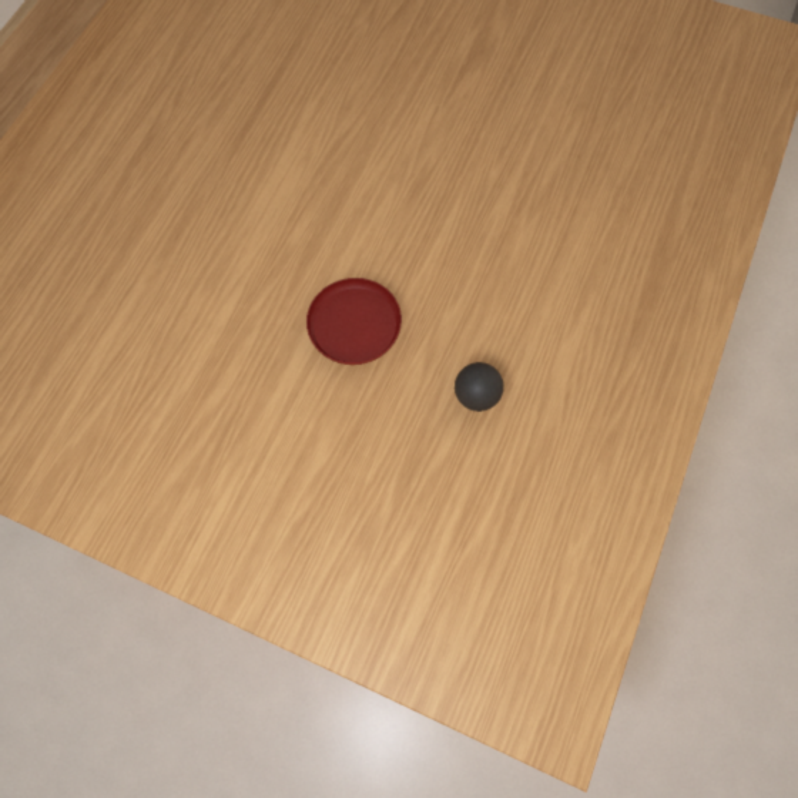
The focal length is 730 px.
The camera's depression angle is 69 degrees.
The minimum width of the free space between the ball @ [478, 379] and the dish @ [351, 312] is 10 centimetres.
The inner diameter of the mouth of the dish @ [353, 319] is 13 centimetres.
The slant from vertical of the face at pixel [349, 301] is 90 degrees.
